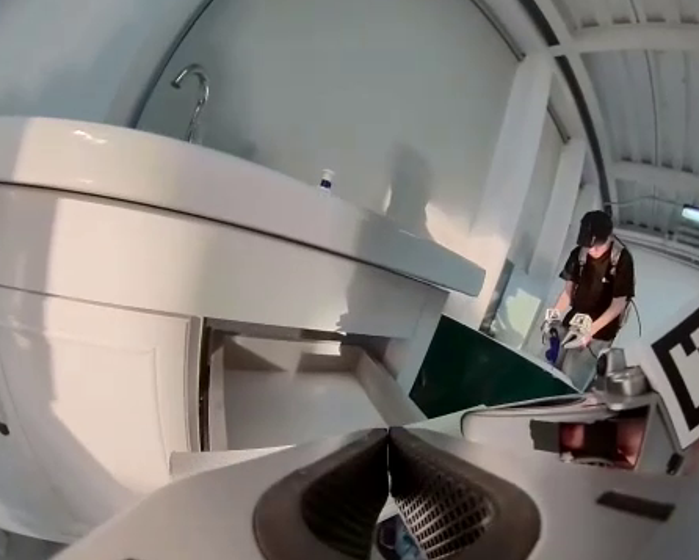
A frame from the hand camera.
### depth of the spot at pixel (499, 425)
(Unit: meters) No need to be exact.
0.13 m

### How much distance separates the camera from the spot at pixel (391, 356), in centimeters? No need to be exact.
37 cm

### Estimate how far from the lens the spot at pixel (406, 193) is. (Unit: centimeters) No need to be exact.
95 cm

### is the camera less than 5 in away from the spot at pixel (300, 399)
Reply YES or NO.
NO

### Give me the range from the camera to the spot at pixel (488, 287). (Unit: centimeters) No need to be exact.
114 cm

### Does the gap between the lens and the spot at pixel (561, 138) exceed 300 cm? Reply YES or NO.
NO

